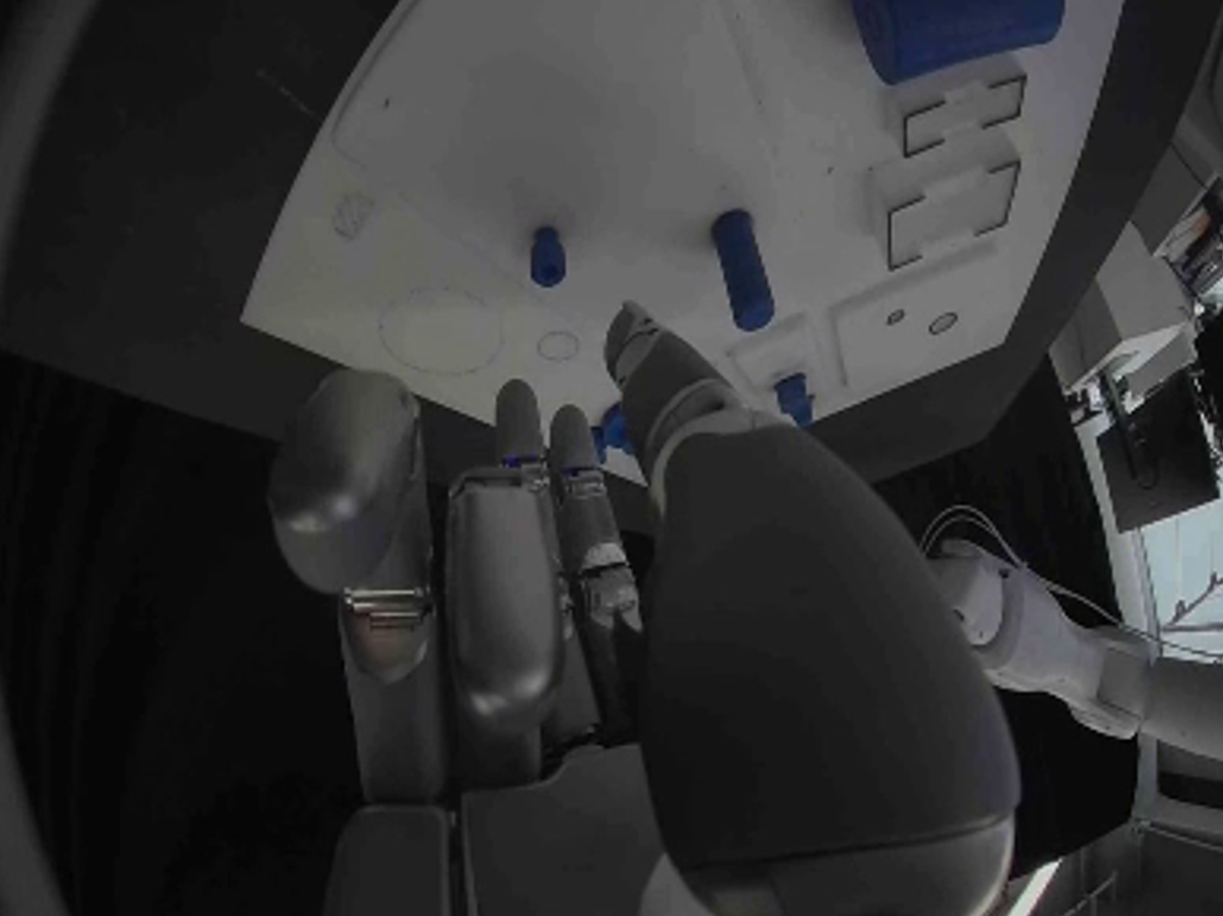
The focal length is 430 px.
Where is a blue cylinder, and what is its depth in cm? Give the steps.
Position in the image: (734, 238)
Endpoints: (729, 214), (757, 327)
Span in the image = √((757 − 729)² + (327 − 214)²) = 116 px
Actual span ≈ 3.9 cm
Depth = focal length × actual span ÷ span in the image = 430 × 3.9 ÷ 116 = 14.5 cm
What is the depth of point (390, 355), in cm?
18.4
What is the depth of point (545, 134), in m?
0.108
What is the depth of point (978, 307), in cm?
25.2
